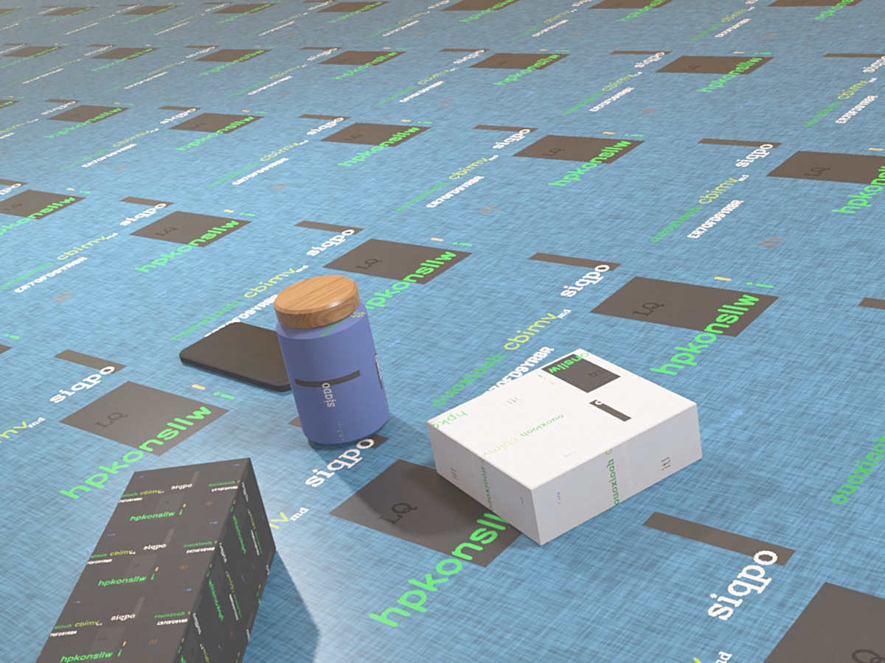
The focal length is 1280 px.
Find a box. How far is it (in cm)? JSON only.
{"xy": [565, 443], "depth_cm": 78.3}
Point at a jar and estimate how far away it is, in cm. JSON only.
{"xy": [331, 360], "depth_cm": 87.9}
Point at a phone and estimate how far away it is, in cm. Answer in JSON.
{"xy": [241, 355], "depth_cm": 106.5}
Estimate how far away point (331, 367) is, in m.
0.881
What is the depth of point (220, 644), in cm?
68.3
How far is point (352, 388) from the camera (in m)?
0.892
